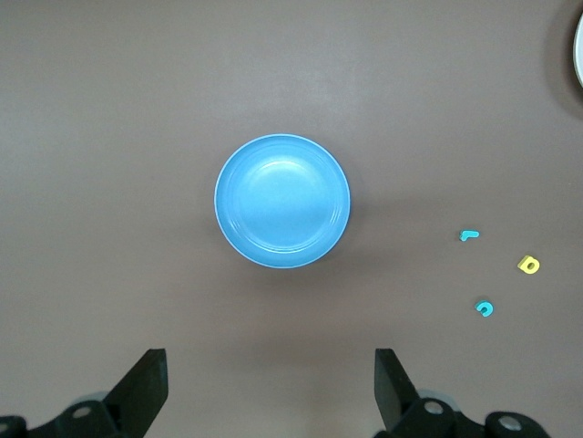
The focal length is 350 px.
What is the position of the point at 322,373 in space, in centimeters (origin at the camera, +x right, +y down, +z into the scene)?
(4.8, 25.5, 59.6)

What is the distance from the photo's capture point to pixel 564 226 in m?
0.521

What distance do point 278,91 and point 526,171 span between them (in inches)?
14.79

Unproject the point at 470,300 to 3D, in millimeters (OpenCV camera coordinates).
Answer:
(278, 123, 555)

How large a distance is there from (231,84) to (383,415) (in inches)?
18.53

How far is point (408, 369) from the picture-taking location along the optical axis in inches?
23.10

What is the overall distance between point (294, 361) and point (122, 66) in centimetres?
52.8

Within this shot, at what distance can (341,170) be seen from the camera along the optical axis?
1.617ft

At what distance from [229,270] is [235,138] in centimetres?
20.6

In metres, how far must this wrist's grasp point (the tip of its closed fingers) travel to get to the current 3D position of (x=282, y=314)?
0.420

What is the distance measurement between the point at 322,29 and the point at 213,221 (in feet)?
1.031

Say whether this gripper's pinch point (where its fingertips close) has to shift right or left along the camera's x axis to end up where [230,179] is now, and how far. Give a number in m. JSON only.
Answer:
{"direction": "left", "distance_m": 0.083}

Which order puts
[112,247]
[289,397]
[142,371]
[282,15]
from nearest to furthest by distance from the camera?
[142,371] < [282,15] < [112,247] < [289,397]

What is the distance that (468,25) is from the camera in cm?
46.7

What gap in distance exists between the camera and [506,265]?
0.539 meters

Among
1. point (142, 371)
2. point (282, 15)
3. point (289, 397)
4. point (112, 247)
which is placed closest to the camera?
point (142, 371)

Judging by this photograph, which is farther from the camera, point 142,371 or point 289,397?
point 289,397

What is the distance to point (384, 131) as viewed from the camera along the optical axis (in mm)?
504

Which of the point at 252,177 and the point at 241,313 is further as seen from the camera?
the point at 241,313

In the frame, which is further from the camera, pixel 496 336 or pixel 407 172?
pixel 496 336

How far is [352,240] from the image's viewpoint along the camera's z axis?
54.3cm

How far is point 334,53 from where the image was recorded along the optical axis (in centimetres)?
48.3

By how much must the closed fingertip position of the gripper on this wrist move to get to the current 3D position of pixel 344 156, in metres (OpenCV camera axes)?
(0.084, -0.159, 0.351)

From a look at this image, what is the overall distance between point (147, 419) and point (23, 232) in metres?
0.587

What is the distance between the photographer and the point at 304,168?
1.691 ft

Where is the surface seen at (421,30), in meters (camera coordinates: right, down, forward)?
(0.171, -0.259, 0.471)

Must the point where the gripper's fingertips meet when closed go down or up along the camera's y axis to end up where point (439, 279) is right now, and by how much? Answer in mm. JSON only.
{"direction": "down", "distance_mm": 26}
